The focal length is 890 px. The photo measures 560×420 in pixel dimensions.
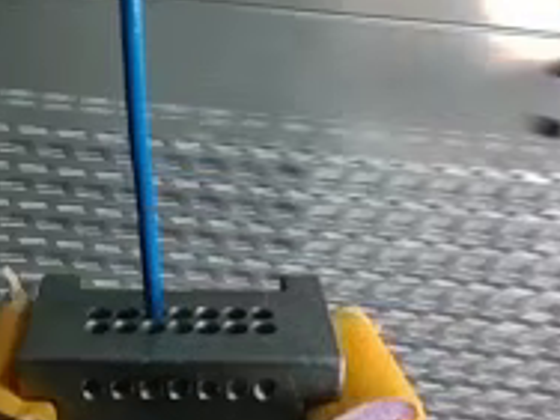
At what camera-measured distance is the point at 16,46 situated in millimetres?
430

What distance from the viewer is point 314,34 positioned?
44.3 centimetres

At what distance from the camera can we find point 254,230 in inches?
18.62

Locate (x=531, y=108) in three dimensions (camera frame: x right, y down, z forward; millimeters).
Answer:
(123, -50, 465)

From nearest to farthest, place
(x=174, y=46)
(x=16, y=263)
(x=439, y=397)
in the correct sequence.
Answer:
(x=174, y=46)
(x=16, y=263)
(x=439, y=397)

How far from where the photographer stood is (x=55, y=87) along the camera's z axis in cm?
43.9

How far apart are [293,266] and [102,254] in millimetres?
102

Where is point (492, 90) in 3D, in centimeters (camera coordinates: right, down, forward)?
(10.4, -5.9, 46.0)

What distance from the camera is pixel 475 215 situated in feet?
1.578

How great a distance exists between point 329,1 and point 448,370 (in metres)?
0.212

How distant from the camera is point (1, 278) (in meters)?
0.469

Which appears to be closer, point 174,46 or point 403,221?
point 174,46

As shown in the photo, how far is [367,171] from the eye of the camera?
0.468 metres

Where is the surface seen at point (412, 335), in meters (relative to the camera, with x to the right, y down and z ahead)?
(0.071, 0.068, 0.500)

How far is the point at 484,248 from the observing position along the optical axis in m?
0.487

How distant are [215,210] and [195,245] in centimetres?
2.3

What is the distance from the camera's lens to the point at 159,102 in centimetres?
44.6

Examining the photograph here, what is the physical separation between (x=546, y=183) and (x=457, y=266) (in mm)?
61

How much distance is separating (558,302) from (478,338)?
0.149 feet

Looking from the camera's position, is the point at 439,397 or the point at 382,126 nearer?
the point at 382,126

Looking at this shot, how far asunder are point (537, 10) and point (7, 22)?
0.256 metres

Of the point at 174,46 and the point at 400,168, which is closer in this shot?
the point at 174,46

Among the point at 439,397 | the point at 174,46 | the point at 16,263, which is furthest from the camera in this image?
the point at 439,397
